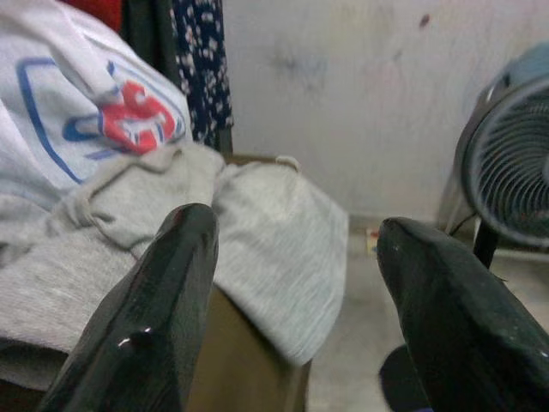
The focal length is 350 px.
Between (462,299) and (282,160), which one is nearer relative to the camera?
(462,299)

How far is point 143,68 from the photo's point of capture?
1.330 feet

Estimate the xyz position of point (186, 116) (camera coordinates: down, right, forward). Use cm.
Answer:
(-10.7, -11.0, 42.5)

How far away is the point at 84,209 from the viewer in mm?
176

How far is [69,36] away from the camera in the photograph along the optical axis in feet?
0.907

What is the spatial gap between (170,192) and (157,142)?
0.133 meters

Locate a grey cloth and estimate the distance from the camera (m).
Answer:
(257,233), 0.289 m

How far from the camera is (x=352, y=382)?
960 mm

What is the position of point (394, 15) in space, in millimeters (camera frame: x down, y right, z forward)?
(-689, 427, 1272)

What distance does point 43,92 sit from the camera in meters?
0.263

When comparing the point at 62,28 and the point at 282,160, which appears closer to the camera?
the point at 62,28

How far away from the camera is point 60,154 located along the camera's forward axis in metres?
0.277

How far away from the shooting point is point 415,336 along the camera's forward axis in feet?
0.258

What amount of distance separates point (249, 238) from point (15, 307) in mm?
167

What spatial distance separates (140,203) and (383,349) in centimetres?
104.8

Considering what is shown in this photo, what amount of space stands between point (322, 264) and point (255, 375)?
115 millimetres

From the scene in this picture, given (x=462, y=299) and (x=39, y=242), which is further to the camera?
(x=39, y=242)

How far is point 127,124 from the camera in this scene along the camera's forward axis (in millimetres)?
318
